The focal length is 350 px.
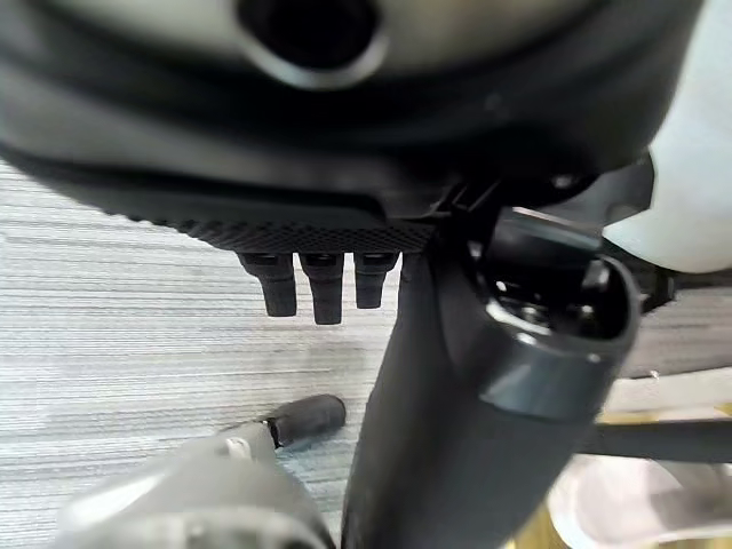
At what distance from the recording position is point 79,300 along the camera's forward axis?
1.771 feet

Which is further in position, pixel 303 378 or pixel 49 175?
pixel 303 378

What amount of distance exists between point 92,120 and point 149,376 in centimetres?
61.5

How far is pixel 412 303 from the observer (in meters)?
0.070

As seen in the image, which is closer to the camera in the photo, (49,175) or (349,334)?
(49,175)

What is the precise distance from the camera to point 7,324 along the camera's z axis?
1.695 ft

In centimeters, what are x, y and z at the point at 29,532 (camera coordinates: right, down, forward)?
(-51.6, 35.6, 48.7)

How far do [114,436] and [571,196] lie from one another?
2.249 feet

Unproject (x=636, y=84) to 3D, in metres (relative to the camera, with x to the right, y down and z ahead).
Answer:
(0.034, -0.028, 0.047)

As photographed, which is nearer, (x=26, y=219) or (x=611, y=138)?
(x=611, y=138)

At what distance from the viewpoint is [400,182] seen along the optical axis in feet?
0.188

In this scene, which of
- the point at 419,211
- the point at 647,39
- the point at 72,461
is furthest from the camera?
the point at 72,461

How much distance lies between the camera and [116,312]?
547 mm

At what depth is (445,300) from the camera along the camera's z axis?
5.9 centimetres

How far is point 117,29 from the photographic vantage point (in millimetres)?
38

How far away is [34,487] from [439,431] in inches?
28.86

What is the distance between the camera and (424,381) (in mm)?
63

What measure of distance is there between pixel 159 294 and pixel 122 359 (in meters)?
0.112

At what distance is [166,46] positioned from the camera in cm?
3.9

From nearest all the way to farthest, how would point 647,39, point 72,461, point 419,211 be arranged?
point 647,39, point 419,211, point 72,461

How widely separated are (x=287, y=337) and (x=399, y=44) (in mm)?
582

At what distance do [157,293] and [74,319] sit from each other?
0.122 meters

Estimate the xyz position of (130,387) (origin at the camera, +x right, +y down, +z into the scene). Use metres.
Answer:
(-0.389, 0.153, 0.535)
